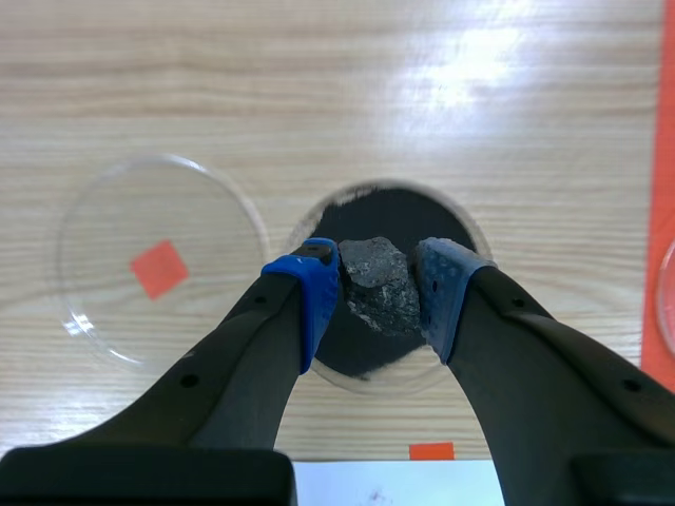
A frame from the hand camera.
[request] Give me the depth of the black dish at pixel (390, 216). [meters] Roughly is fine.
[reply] 0.18 meters.
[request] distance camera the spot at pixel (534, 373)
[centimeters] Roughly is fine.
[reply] 9 centimeters.
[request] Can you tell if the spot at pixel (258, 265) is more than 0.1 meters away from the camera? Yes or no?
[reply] Yes.
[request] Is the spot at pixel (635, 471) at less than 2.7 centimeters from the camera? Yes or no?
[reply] No.
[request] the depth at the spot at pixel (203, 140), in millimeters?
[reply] 176 millimeters.
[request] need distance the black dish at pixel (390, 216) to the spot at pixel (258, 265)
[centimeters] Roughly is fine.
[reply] 6 centimeters.
